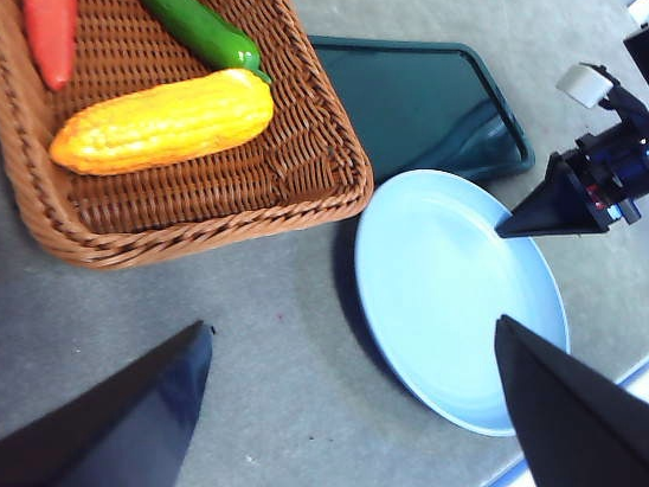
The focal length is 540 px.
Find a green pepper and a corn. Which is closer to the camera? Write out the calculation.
Green pepper: pixel (216, 42), depth ~ 36.6 cm
Corn: pixel (165, 125), depth ~ 29.4 cm
Compare the depths: 29.4 < 36.6
Closer to the camera: corn
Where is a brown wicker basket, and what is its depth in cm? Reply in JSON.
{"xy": [302, 175], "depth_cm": 36.6}
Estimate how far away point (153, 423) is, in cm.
9.4
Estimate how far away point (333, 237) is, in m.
0.392
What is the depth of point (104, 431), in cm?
8.0
